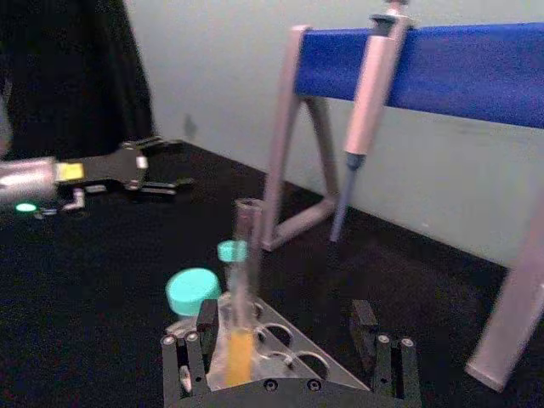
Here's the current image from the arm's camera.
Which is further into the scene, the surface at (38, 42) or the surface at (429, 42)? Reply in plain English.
The surface at (38, 42) is further.
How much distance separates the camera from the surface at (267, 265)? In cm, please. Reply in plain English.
Roughly 43.4 centimeters.
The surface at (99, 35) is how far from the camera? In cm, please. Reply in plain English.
The camera is 87.6 centimeters from the surface at (99, 35).
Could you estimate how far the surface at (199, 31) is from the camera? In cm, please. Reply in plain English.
Looks like 68.9 centimeters.
